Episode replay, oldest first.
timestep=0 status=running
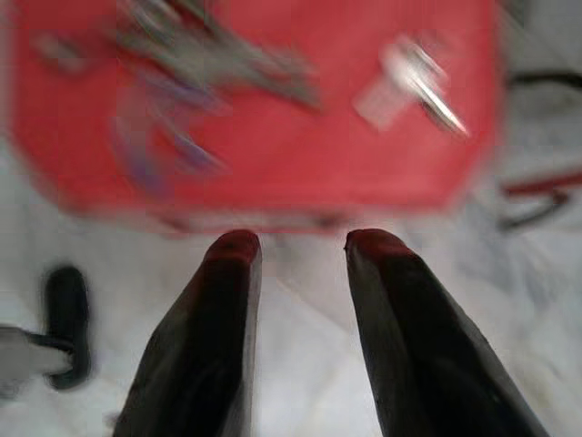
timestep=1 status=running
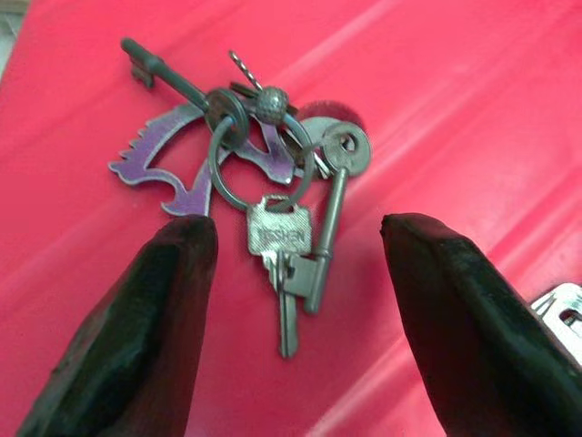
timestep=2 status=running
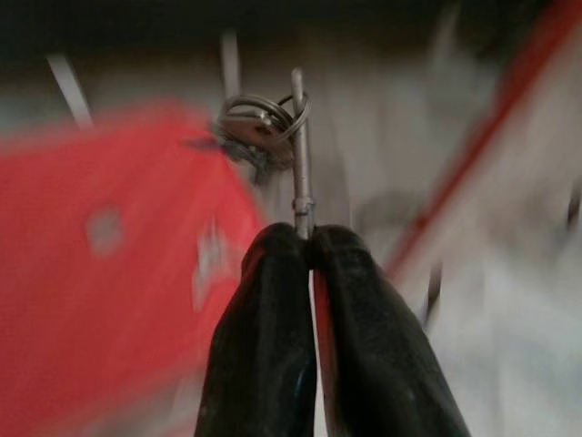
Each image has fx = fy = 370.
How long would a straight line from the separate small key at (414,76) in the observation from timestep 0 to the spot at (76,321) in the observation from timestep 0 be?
Somewhere around 57.5 centimetres.
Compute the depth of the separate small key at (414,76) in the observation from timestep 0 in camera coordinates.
Estimated at 19.6 centimetres.
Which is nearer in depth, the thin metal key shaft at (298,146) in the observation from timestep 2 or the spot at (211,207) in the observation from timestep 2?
The thin metal key shaft at (298,146) in the observation from timestep 2, I think.
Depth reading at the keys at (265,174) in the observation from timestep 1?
Maybe 12.3 centimetres.
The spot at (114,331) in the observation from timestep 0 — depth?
Roughly 60.6 centimetres from the viewpoint.
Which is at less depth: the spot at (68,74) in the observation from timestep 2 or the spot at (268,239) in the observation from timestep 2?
That's the spot at (268,239) in the observation from timestep 2.
